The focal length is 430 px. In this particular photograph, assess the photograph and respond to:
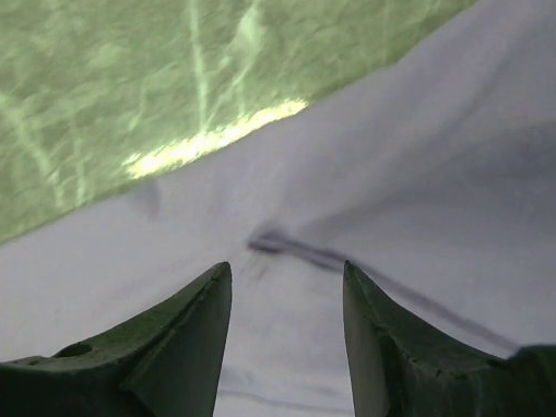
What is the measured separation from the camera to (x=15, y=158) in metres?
0.253

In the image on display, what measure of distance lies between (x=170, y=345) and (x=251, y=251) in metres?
0.136

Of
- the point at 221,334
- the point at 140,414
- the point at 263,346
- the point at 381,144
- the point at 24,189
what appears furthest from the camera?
the point at 24,189

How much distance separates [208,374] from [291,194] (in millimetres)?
104

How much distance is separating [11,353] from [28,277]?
0.064 m

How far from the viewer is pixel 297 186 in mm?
200

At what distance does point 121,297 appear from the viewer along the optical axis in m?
0.255

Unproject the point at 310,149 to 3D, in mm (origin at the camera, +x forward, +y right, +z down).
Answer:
(195, 15, -27)

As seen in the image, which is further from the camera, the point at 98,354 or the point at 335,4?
the point at 335,4

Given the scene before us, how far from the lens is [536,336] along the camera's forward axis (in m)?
0.189

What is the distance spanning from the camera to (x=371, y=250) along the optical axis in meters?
0.203

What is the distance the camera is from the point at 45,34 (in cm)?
22.7

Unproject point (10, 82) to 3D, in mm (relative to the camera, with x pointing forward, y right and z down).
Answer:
(241, -145, -68)

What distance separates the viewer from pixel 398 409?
0.062 meters

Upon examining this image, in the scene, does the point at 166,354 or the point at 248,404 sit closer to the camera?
the point at 166,354

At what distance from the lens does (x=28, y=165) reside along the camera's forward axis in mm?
251

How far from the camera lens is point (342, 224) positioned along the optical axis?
0.201 metres

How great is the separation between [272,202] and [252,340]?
0.265 feet

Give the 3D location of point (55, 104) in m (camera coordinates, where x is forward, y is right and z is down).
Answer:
(0.236, -0.119, -0.056)

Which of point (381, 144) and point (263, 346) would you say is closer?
point (381, 144)

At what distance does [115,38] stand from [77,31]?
0.073ft

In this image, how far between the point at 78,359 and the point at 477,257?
17.2cm

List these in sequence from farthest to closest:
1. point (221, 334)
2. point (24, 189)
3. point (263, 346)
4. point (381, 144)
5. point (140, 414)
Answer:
point (24, 189), point (263, 346), point (381, 144), point (221, 334), point (140, 414)
